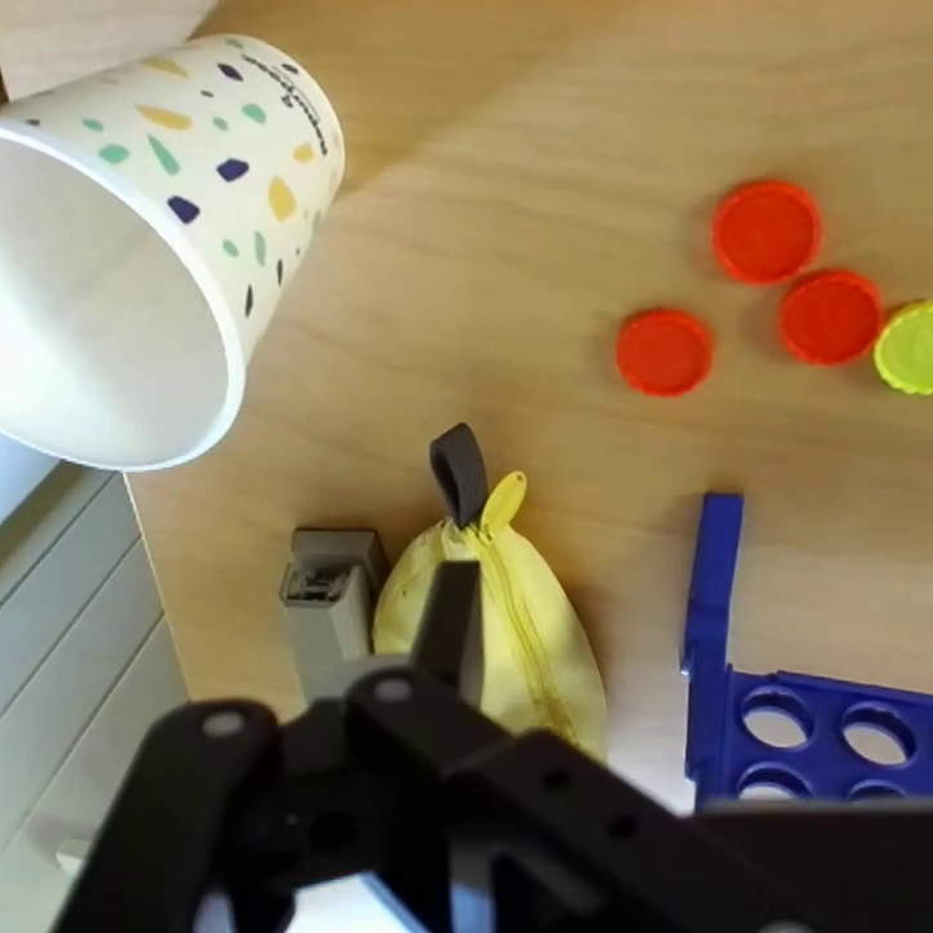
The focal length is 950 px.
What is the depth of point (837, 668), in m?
0.41
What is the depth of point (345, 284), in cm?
32.8
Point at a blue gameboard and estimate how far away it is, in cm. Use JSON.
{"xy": [928, 741], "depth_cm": 33.2}
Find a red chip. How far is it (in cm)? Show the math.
Pixel: (829, 315)
Edge pixels: (778, 318), (884, 318)
Size in pixels = 884 - 778 = 106 px
Real size ≈ 3.2 cm
Depth = focal length × real size / size in pixels = 950 × 3.2 / 106 = 28.7 cm
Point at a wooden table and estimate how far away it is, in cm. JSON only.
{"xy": [531, 141], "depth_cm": 28.3}
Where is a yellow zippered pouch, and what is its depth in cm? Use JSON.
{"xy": [535, 636], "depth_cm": 38.3}
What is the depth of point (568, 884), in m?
0.08
